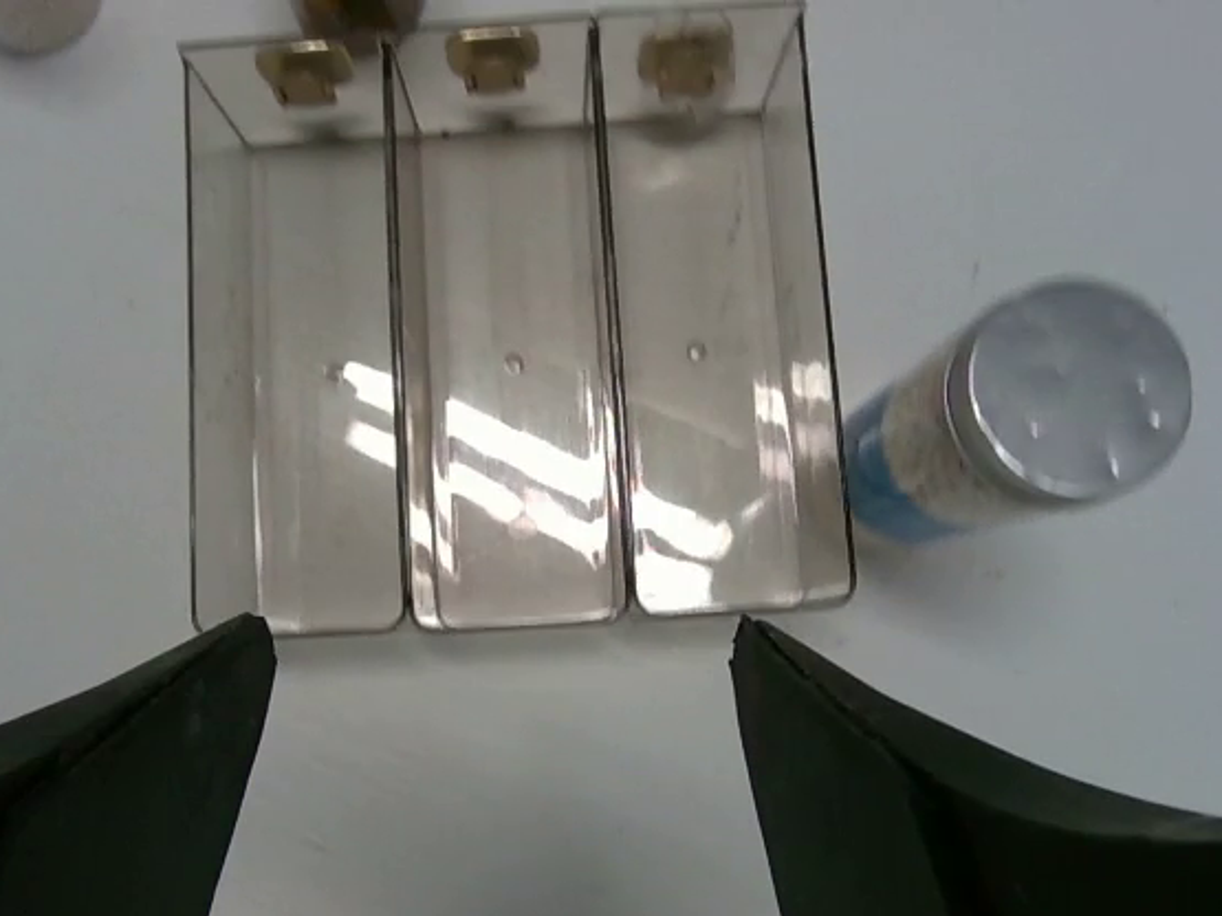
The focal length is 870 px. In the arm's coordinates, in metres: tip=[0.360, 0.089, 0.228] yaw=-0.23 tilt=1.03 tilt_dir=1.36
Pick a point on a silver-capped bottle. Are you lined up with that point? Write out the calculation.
Silver-capped bottle: at (1053, 406)
Spot straight below the gripper: (542, 656)
Error right in the picture ≈ 0.134 m
Error up in the picture ≈ 0.061 m
Picture right, in the arm's axes = (cos(yaw), sin(yaw)) = (cos(-0.23), sin(-0.23)) = (0.974, -0.228)
Picture up, in the arm's axes = (-sin(yaw), cos(yaw)) = (0.228, 0.974)
Move = error right × picture right + error up × picture up = 0.134 × (0.974, -0.228) + 0.061 × (0.228, 0.974) = (0.144, 0.029) m
New position = tip + move = (0.360, 0.089) + (0.144, 0.029) = (0.504, 0.118) m
Distance to move = √(0.144² + 0.029²) = 0.147 m
Lined up (within 0.02 m)? 0.147 ≥ 0.02, so no
